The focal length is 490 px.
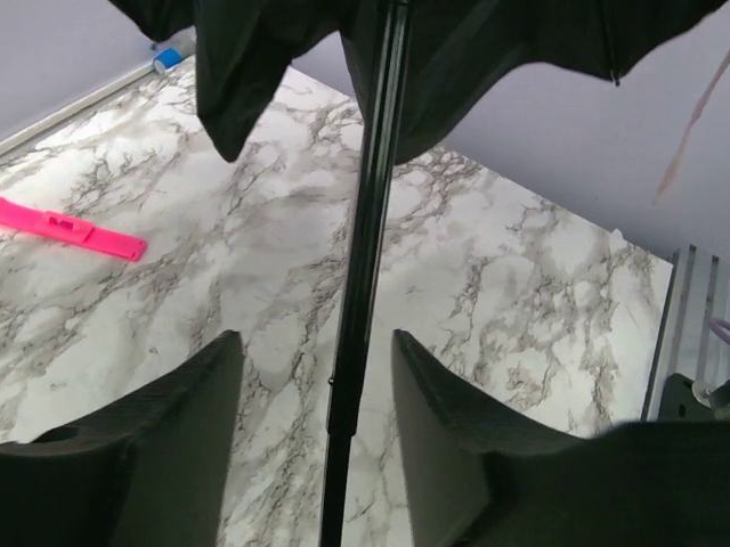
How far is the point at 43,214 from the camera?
0.476 metres

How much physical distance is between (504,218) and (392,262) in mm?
174

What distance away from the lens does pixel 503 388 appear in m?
0.483

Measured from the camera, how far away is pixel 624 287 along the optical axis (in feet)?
1.960

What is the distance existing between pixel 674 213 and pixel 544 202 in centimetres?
15.5

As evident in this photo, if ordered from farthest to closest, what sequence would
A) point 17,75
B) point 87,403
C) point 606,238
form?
1. point 606,238
2. point 17,75
3. point 87,403

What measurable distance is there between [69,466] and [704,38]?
0.633 metres

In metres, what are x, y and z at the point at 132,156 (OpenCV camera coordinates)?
(-0.270, -0.136, 0.560)

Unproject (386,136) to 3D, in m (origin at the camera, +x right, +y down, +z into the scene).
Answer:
(0.005, -0.033, 0.119)

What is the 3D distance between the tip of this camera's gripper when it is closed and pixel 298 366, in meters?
0.312

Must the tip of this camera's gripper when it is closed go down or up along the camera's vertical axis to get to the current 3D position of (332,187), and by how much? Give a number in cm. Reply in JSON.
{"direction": "up", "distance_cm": 12.4}

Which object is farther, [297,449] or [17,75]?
[17,75]

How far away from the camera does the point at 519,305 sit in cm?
54.7

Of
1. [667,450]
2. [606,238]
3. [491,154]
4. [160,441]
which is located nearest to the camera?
[667,450]

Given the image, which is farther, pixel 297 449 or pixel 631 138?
pixel 631 138

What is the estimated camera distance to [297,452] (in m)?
0.404

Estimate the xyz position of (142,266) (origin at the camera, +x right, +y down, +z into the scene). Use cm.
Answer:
(-22.1, -0.7, 47.7)

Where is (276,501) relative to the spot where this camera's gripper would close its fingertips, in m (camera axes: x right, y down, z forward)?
(-0.054, 0.158, 0.230)

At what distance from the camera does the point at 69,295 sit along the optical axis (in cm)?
44.2

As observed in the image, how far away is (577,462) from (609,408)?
516 mm

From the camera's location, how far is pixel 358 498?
1.291ft

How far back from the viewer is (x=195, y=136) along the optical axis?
23.69 inches

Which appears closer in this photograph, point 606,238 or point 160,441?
point 160,441

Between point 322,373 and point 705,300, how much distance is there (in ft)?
1.577

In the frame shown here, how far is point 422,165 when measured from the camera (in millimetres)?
655

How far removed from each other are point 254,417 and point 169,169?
0.314 metres

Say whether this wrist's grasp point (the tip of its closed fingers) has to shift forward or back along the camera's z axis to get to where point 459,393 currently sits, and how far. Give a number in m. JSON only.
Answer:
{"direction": "back", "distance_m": 0.053}
